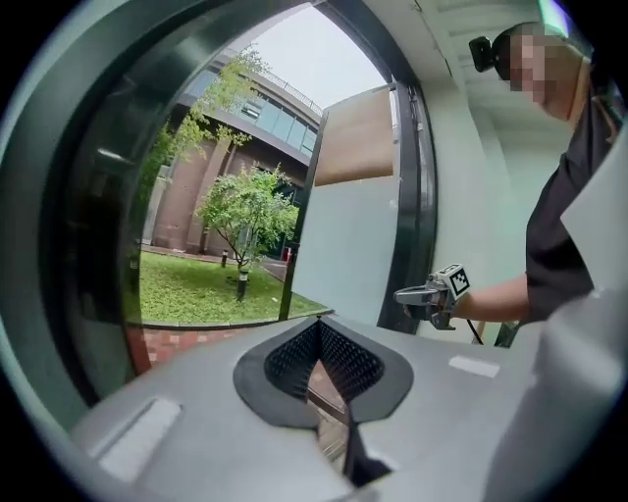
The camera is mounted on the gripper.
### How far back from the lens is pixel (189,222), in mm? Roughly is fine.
4742 millimeters.

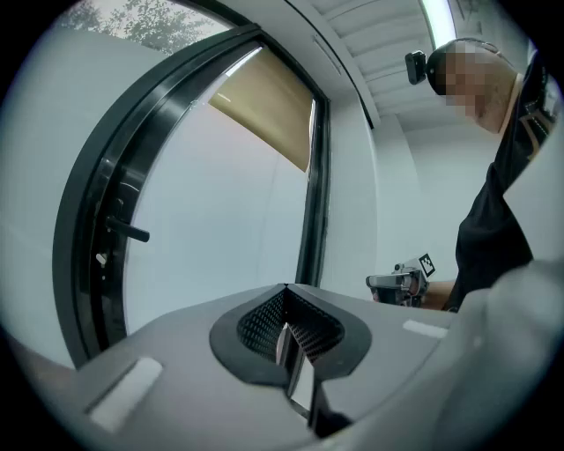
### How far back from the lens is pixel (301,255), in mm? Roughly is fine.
682 millimeters.

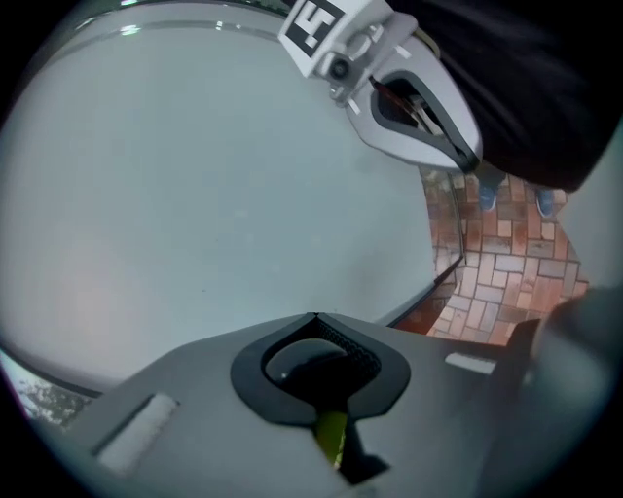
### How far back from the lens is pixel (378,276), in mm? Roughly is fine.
136 millimeters.

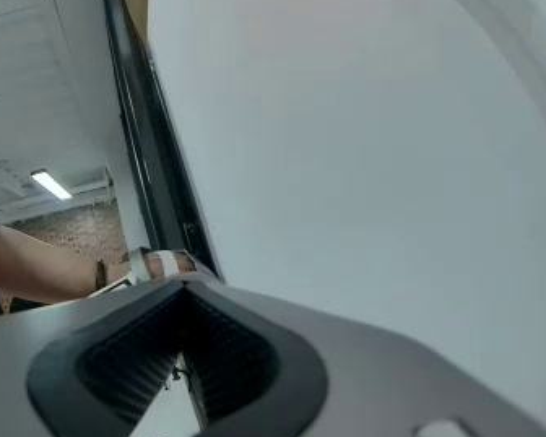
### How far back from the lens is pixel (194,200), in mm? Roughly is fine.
481 millimeters.

